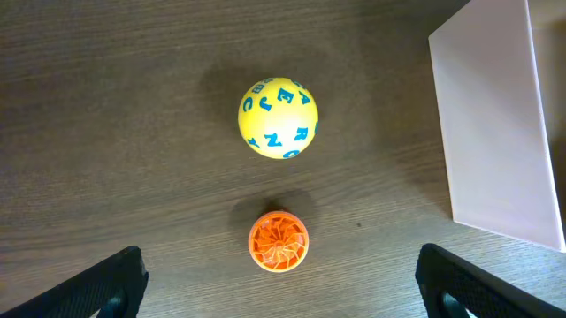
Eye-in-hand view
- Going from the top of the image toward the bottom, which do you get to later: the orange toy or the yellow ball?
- The orange toy
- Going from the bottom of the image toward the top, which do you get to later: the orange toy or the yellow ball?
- The yellow ball
